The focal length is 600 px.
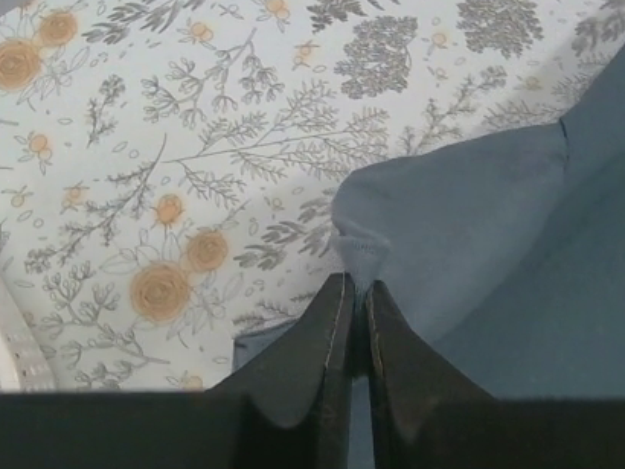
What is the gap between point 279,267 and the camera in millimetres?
400

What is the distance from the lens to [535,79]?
404 millimetres

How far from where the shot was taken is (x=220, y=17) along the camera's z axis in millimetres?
435

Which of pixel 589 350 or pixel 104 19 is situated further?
pixel 104 19

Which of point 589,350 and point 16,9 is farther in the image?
point 16,9

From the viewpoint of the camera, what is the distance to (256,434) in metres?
0.039

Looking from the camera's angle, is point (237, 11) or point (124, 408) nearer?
point (124, 408)

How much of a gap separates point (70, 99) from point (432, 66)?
257mm

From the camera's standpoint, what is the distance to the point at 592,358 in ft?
1.185

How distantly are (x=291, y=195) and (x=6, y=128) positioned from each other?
210mm

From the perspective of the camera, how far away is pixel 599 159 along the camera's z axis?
14.19 inches

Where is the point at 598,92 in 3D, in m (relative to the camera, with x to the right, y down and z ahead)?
(0.178, -0.089, 0.355)

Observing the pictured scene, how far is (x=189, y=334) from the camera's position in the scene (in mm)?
399

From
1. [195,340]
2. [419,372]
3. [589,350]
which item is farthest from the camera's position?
[195,340]

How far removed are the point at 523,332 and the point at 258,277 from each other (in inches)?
6.85

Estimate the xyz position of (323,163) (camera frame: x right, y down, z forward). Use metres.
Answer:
(0.008, -0.049, 0.409)

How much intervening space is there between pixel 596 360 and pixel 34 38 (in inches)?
17.62

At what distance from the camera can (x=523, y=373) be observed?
36.4 centimetres

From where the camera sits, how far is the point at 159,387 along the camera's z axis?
1.297 feet

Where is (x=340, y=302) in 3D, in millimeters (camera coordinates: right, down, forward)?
(6, 14, 123)

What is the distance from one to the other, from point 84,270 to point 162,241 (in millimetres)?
55

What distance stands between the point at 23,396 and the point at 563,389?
14.85 inches

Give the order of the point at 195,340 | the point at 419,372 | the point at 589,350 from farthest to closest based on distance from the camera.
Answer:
1. the point at 195,340
2. the point at 589,350
3. the point at 419,372
